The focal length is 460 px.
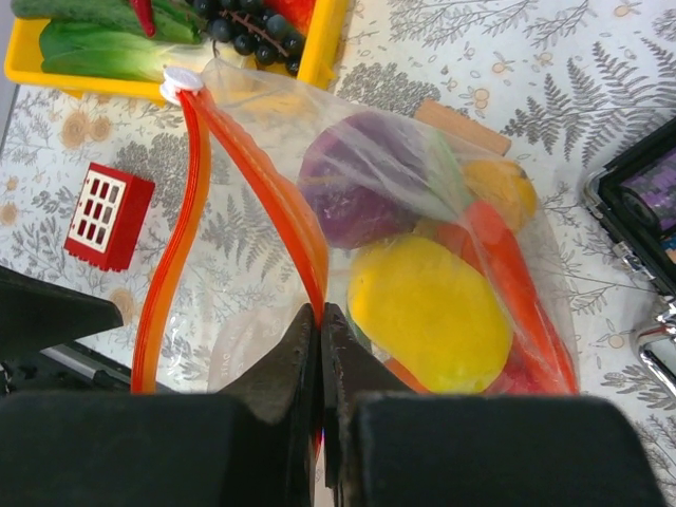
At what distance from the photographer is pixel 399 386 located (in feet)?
0.269

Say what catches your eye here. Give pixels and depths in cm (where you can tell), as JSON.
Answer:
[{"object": "round yellow-orange fruit", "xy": [504, 188]}, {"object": "purple onion", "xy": [356, 195]}, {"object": "carrot", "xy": [505, 263]}, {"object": "yellow pepper", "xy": [426, 312], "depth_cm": 21.2}, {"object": "red block", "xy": [109, 216], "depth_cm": 44.4}]

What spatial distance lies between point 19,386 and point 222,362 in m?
0.221

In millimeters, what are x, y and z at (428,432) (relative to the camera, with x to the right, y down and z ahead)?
(6, 13, 32)

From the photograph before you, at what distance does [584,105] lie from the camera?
0.338 metres

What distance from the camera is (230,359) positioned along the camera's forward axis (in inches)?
16.44

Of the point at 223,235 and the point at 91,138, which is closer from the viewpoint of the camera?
the point at 223,235

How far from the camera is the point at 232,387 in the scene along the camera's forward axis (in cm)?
8.3

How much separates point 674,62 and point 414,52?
184 mm

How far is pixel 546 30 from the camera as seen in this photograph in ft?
1.153

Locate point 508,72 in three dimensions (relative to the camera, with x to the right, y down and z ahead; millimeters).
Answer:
(132, -140, 358)

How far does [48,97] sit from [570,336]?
0.613 m

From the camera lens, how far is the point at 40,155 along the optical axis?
53.7 cm

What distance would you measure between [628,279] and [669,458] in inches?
4.66

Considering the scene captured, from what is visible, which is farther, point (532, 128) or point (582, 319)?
point (532, 128)

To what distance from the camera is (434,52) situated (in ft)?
1.247

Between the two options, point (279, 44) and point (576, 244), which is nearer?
point (576, 244)

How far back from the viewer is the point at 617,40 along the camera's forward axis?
334mm
